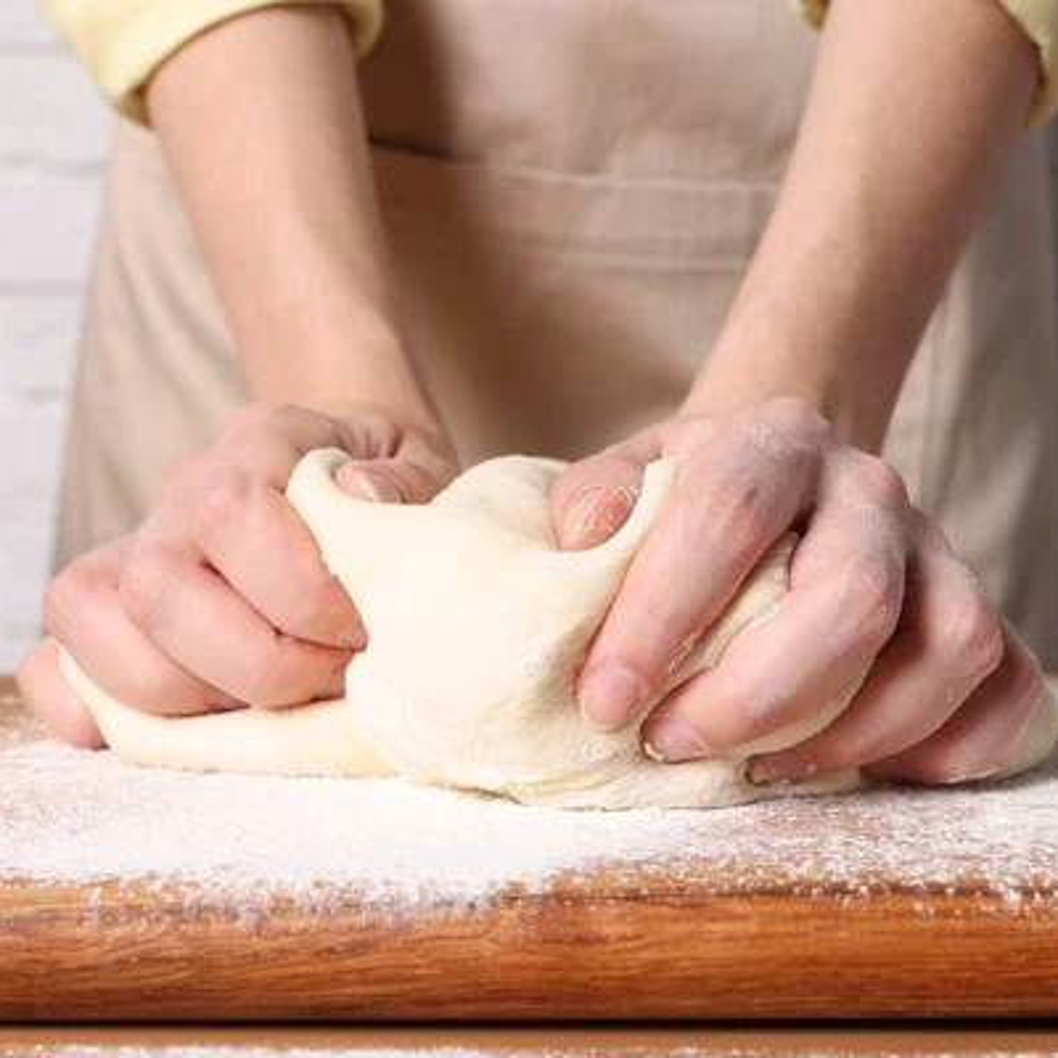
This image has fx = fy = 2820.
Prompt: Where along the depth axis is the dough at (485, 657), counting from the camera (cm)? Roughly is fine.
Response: 76

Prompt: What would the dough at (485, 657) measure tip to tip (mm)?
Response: 270

